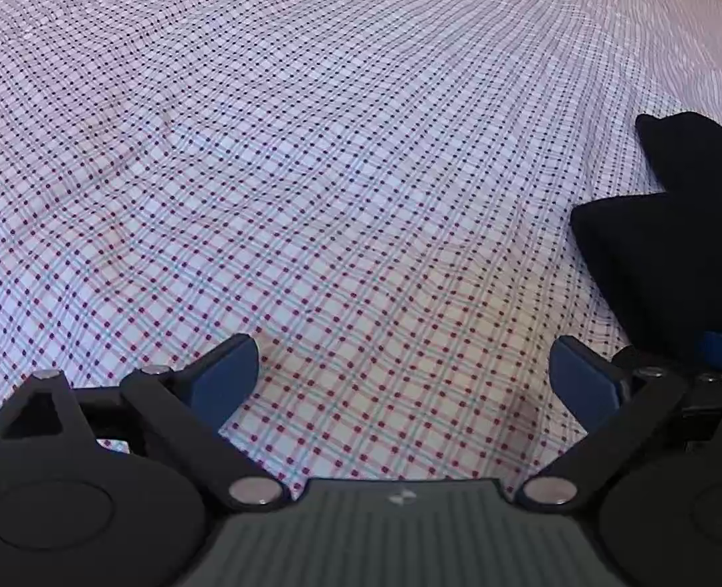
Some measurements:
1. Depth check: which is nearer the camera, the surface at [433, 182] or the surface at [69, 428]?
the surface at [69, 428]
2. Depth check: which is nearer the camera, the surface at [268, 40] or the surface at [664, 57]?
the surface at [268, 40]
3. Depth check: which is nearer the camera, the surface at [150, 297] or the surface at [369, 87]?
the surface at [150, 297]
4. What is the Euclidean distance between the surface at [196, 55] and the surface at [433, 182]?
5.7 inches
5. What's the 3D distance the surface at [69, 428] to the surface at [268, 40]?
9.7 inches
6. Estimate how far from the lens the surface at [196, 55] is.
9.3 inches
